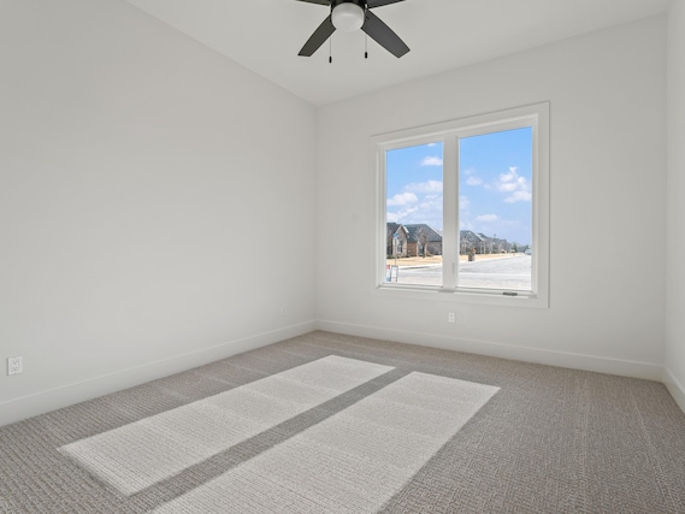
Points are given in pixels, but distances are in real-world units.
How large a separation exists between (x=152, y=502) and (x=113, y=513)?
0.14 metres

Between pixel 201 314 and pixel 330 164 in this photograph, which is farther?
pixel 330 164

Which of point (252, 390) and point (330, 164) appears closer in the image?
point (252, 390)

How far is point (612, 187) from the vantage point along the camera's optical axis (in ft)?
10.3

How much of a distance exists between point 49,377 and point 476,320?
3.48m

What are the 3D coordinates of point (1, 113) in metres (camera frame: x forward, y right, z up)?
(2.31, -2.01, 0.85)

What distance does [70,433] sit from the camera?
221 centimetres

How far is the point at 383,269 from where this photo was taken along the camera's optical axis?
4.55 m

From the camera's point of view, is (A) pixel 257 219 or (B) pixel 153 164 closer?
(B) pixel 153 164

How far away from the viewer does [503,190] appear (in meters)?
3.79

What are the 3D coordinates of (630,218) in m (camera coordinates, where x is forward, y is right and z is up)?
(3.08, 2.32, 0.31)

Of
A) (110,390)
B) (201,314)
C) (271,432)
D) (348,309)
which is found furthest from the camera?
(348,309)

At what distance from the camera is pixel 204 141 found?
3.51 meters

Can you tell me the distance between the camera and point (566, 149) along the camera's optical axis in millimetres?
3347

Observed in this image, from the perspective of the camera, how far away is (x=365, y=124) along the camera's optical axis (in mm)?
4525

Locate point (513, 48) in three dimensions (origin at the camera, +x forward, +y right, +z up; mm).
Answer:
(3498, 1556, 1893)

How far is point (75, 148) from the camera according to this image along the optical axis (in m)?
2.64

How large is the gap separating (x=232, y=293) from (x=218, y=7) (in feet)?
7.94

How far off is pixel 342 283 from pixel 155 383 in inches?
90.8

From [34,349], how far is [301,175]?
3094 millimetres

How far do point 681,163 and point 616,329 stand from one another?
136 cm

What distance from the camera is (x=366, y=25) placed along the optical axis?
2.50 m

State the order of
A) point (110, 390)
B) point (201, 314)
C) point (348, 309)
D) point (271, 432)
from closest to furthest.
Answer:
point (271, 432)
point (110, 390)
point (201, 314)
point (348, 309)
